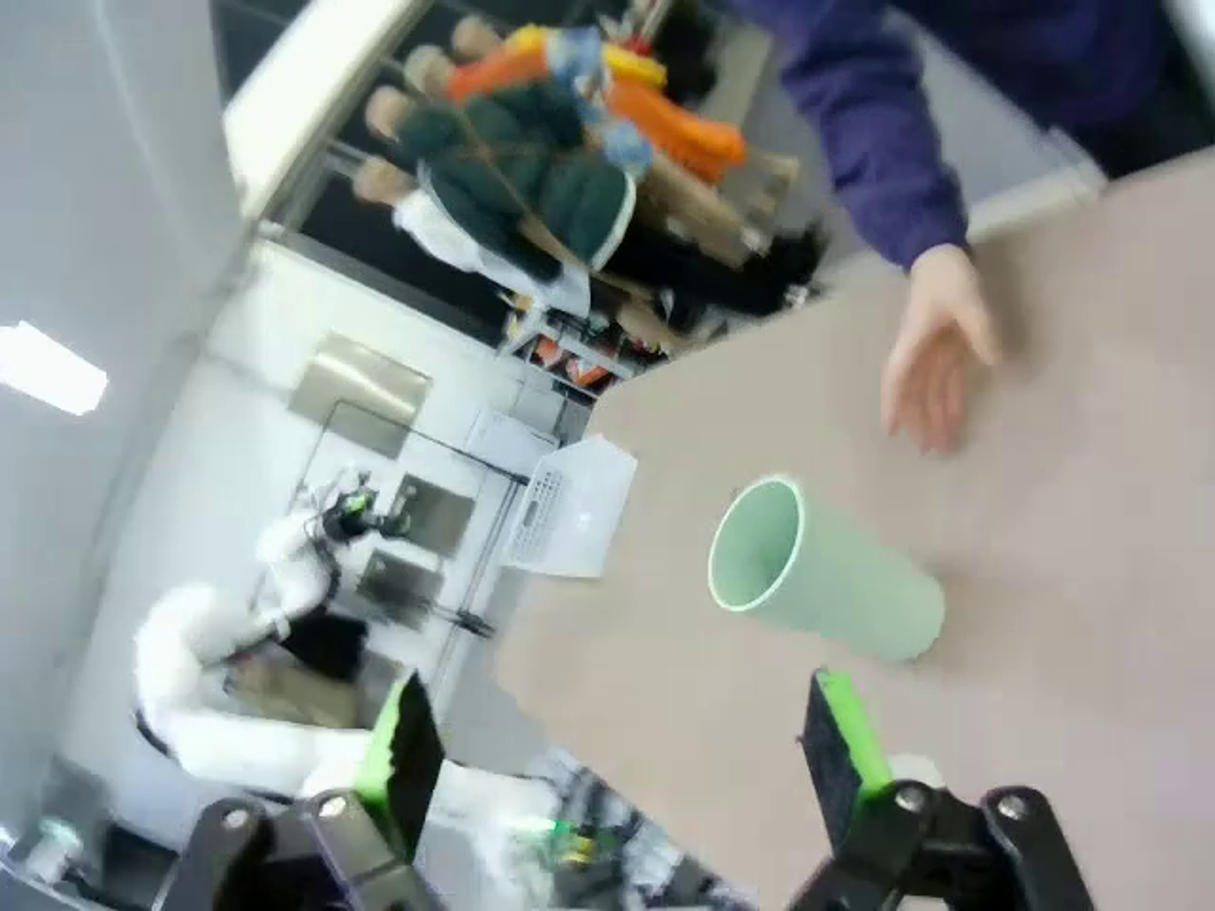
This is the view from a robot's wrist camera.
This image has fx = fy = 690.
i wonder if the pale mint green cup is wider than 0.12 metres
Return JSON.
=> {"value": false}
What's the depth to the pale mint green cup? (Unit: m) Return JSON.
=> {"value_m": 0.373}
